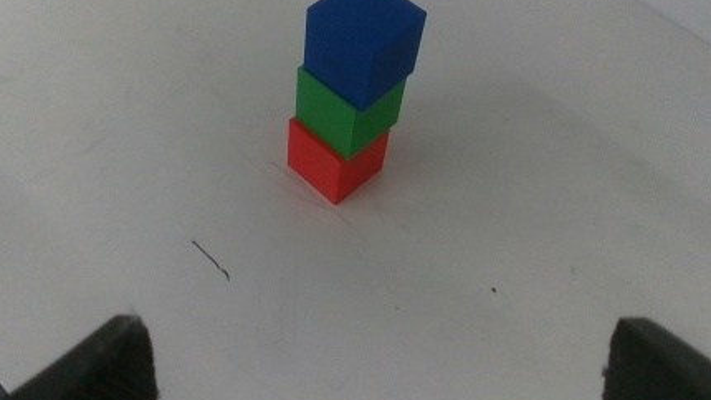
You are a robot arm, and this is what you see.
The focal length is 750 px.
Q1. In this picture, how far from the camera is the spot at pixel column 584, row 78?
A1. 62.2 centimetres.

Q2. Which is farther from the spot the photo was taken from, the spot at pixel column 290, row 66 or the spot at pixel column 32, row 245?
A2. The spot at pixel column 290, row 66.

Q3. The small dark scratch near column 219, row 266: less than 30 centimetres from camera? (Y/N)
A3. N.

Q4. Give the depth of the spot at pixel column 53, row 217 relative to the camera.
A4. 48.9 centimetres.

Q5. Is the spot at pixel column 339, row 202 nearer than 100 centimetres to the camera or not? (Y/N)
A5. Y.

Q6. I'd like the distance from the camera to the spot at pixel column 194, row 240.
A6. 49.1 centimetres.

